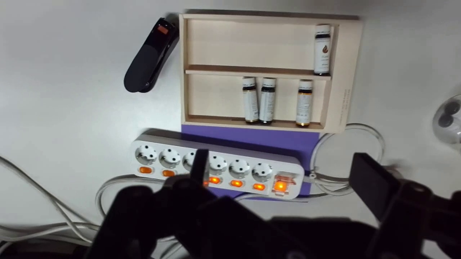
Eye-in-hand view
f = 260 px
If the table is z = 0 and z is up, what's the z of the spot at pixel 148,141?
3.6 cm
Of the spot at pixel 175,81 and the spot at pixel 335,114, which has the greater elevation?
the spot at pixel 335,114
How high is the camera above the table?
47.0 cm
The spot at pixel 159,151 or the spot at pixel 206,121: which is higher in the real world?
the spot at pixel 159,151
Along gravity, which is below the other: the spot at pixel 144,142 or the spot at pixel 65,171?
the spot at pixel 65,171
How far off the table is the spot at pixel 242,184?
3.8 cm
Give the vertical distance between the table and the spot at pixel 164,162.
2.8 cm
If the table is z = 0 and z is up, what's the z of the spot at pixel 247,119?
1.8 cm
